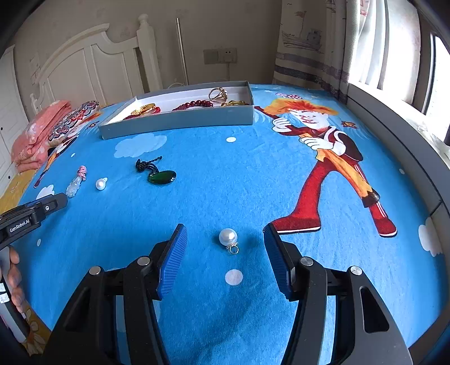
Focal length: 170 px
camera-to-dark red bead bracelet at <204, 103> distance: 0.313 m
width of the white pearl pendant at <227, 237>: 0.014 m
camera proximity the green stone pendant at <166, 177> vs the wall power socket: the green stone pendant
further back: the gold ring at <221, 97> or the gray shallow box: the gold ring
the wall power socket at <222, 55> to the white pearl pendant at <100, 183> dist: 0.900 m
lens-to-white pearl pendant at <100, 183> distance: 0.176 m
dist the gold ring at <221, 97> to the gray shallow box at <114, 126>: 0.228 m
